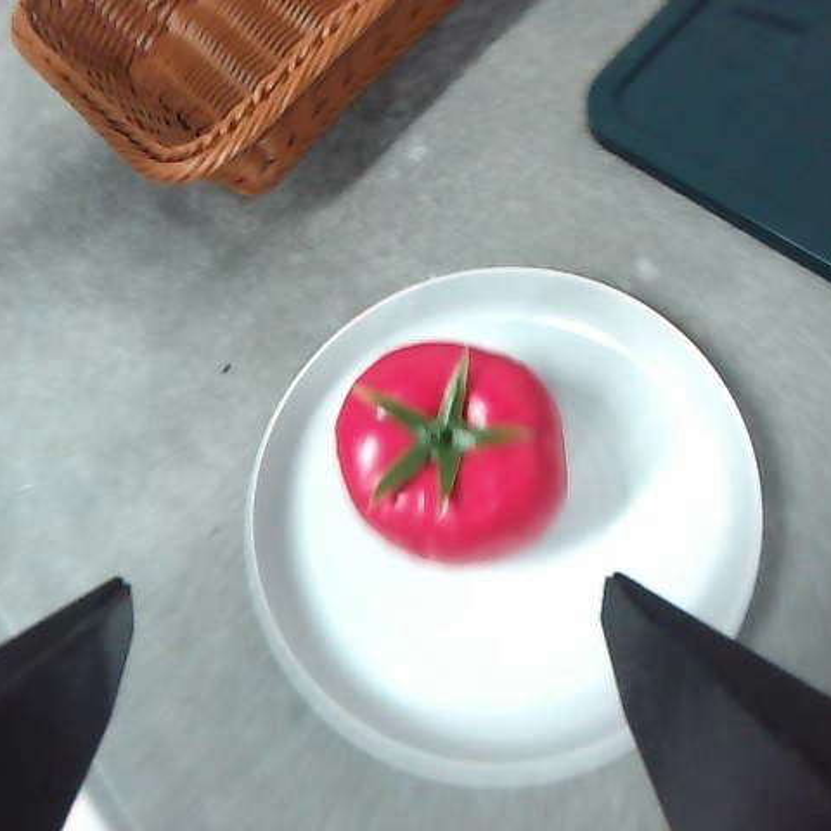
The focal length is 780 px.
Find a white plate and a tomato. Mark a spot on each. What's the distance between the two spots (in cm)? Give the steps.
White plate: pixel (466, 674), depth ≈ 27.7 cm
Tomato: pixel (450, 442), depth ≈ 24.9 cm
Difference across the image ≈ 8.4 cm
Depth difference = 27.7 - 24.9 = 2.8 cm
Straight-line distance = √(difference across the image² + depth difference²) = √(8.4² + 2.8²) = 8.9 cm
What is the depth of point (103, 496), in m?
0.359
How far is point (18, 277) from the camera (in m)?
0.427
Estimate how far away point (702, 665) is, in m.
0.091
